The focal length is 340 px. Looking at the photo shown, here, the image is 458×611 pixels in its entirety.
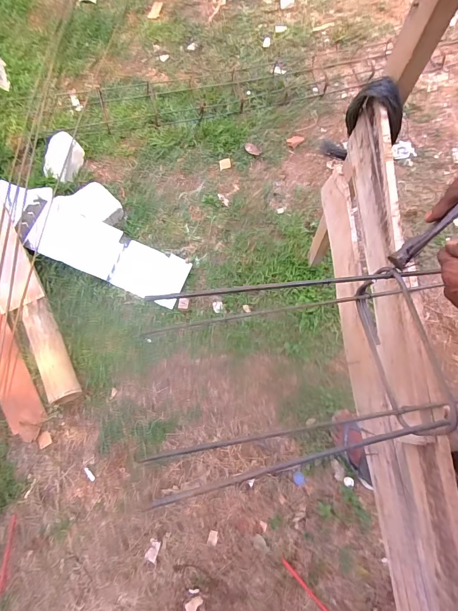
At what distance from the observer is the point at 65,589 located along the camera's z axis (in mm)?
953

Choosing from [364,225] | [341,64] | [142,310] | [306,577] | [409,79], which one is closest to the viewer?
[409,79]

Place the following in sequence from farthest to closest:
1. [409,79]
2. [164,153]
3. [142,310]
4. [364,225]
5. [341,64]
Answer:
1. [341,64]
2. [164,153]
3. [142,310]
4. [364,225]
5. [409,79]

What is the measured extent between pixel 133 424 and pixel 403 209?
137.4 centimetres

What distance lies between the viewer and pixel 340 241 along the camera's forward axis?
2.724ft

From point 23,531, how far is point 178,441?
19.97 inches

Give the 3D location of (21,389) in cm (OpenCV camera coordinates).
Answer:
(-69.9, 28.2, 113.7)

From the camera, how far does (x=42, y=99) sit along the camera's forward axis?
1.581 meters

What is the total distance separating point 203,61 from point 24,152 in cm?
97.6

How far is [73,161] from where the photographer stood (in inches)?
55.84

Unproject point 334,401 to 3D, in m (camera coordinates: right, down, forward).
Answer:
(0.361, 0.329, 1.159)

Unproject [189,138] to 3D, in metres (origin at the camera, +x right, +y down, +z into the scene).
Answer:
(-0.182, -0.761, 1.543)

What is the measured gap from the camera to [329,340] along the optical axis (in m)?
1.235

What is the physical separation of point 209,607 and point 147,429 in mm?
532

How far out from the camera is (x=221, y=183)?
148.6cm

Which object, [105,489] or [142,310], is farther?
[142,310]

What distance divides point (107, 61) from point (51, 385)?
5.174 ft

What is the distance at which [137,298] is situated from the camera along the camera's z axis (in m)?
1.277

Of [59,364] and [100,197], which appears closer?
[59,364]

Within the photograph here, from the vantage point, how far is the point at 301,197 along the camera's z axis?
145.2 cm

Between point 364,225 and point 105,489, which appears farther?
point 105,489

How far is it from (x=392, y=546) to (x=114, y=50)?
2.245 metres

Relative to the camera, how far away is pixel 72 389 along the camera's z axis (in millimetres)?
1099
